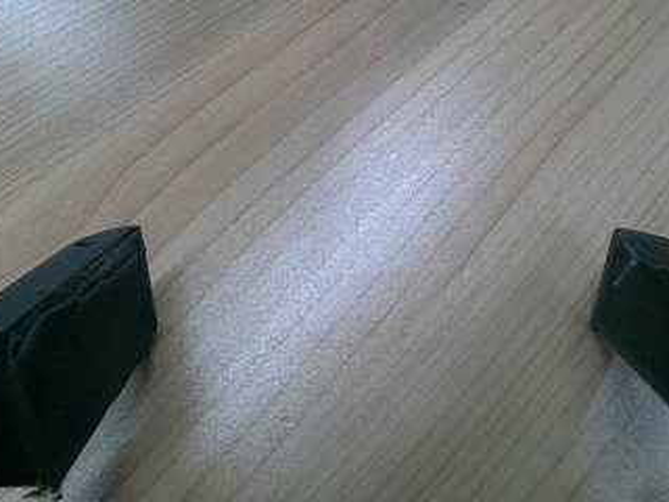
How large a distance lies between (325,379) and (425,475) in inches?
1.05

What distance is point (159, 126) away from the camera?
11.8 centimetres

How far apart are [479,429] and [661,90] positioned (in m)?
0.107

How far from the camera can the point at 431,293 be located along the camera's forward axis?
0.101 meters

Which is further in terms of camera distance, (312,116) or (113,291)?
(312,116)

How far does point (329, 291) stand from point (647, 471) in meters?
0.073

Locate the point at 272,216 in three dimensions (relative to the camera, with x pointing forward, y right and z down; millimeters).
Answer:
(108, -15, -8)

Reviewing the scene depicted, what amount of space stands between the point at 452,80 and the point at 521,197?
0.039 meters

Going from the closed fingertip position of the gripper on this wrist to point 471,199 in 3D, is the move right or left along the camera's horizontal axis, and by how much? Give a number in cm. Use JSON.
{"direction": "right", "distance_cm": 2.1}

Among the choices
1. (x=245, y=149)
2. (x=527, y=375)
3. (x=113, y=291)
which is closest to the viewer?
(x=113, y=291)

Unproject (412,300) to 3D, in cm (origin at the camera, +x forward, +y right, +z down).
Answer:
(10.0, 1.7, 1.1)

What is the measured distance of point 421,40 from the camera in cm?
13.0

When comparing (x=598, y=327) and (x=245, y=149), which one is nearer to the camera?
(x=598, y=327)

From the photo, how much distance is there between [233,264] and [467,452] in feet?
0.207

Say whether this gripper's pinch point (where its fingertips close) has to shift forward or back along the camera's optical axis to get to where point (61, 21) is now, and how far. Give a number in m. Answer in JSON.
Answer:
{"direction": "forward", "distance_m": 0.021}

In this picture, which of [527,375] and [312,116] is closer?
[527,375]

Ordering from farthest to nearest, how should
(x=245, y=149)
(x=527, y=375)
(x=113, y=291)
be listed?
(x=245, y=149)
(x=527, y=375)
(x=113, y=291)

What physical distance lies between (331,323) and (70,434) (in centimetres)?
5.1

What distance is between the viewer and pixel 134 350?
8.3 cm

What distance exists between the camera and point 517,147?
11.6 centimetres

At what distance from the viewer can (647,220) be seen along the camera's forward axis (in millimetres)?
108

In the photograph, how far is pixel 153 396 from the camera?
9.3 cm

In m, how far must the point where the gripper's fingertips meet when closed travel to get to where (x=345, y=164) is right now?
0.026

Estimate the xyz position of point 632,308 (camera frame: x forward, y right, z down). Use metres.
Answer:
(0.070, 0.047, 0.009)

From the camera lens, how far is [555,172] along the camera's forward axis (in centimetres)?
11.3

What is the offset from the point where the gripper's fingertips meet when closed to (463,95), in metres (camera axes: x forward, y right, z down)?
(0.011, 0.023, -0.044)

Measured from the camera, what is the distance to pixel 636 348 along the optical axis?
2.77 inches
